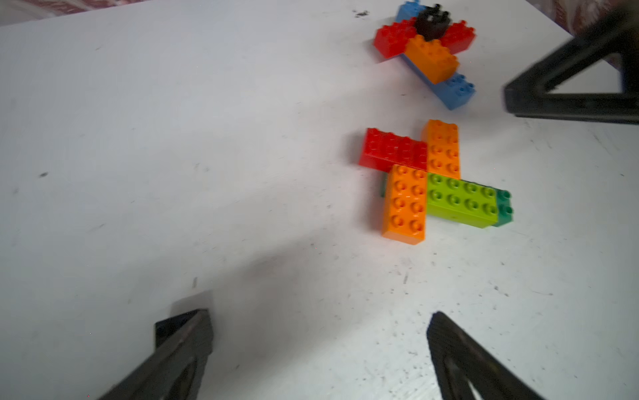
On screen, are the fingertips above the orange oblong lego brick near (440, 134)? no
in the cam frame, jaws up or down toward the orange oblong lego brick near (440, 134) up
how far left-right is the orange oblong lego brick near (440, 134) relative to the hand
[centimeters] right by 12.5
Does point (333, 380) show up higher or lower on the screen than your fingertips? lower
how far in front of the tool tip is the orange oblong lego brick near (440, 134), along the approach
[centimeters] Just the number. 16.9
